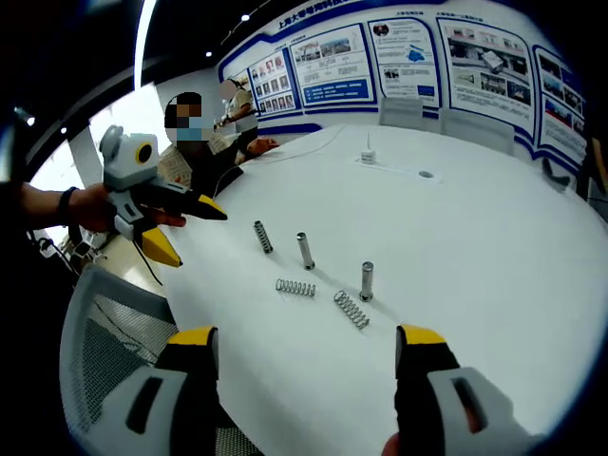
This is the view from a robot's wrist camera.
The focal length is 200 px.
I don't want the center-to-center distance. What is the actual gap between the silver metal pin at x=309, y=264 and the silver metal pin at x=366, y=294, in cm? 8.0
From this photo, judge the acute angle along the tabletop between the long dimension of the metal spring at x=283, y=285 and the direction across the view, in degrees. 18
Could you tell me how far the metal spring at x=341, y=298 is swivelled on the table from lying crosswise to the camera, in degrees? 62
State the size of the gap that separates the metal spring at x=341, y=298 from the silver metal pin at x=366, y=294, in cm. 1.1
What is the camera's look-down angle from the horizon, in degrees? 36
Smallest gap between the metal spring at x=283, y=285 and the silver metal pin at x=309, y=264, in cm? 2.5
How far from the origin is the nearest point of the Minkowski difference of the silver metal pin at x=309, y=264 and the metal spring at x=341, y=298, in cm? 5.6
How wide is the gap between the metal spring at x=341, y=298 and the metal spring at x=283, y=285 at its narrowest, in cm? 2.5
